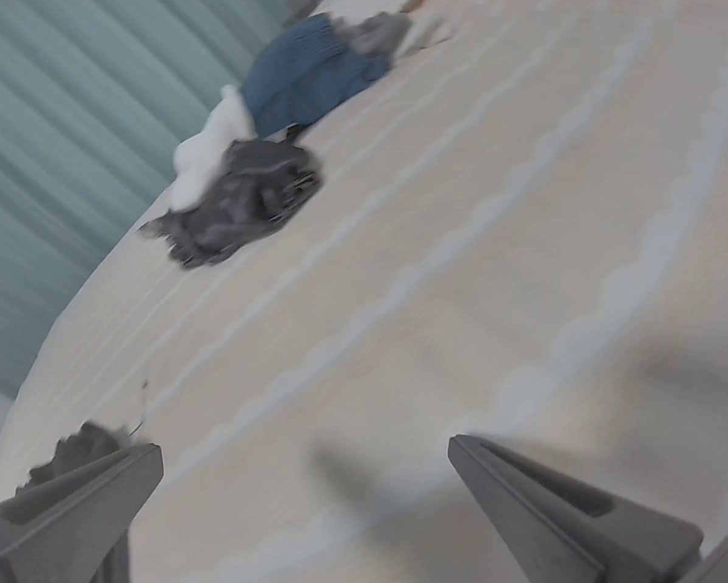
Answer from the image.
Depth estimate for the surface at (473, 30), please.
Approximately 0.320 m
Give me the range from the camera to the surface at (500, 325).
Approximately 0.124 m
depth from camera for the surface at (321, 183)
Approximately 0.281 m
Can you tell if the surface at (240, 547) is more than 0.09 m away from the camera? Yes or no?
Yes
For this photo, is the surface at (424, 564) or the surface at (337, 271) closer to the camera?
The surface at (424, 564)
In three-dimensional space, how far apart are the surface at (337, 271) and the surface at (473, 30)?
Approximately 0.366 m
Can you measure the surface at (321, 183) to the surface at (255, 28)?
Approximately 1.508 m
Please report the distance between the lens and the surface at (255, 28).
Approximately 1.163 m
